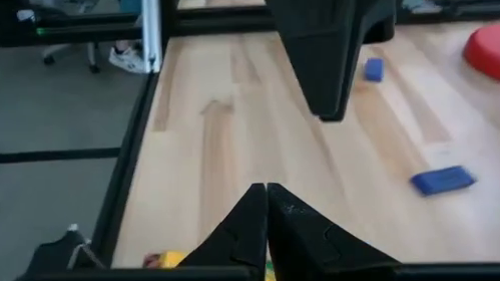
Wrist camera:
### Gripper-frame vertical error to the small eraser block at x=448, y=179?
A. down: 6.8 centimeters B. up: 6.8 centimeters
A

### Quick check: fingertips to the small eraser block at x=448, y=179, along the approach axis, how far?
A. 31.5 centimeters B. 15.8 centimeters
B

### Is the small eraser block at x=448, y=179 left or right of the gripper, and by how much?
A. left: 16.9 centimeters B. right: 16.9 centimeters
B

